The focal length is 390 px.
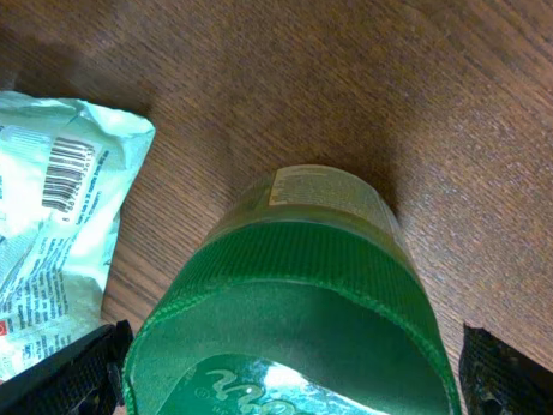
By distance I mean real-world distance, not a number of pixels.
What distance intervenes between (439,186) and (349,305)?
0.091 metres

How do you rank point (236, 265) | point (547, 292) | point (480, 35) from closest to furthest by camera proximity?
point (236, 265), point (480, 35), point (547, 292)

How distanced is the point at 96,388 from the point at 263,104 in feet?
0.327

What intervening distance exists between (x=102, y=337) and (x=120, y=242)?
0.085 m

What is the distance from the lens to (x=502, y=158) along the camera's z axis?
0.134 meters

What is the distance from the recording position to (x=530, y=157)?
0.436 ft

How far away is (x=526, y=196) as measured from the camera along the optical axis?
0.137 m

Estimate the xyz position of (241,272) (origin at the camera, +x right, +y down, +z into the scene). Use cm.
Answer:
(-0.6, 1.1, 6.6)

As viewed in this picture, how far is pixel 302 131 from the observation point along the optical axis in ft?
0.461

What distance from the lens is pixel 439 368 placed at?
0.221 ft

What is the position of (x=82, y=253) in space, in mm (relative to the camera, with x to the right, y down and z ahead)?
(-72, 17, 145)

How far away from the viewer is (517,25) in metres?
0.121

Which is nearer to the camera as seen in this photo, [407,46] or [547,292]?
[407,46]

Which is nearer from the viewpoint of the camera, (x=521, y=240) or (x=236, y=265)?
(x=236, y=265)

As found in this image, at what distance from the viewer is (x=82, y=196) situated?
12.8 cm

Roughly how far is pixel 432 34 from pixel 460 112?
2.8 centimetres

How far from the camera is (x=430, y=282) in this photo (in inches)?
6.01

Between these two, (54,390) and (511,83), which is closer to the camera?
(54,390)

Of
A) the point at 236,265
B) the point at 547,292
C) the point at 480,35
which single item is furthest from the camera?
the point at 547,292

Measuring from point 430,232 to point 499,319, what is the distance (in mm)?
49

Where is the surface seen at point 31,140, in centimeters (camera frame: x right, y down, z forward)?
(-7.7, -2.1, 12.4)

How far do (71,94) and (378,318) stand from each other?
140 mm

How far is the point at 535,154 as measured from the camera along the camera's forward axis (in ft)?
0.434
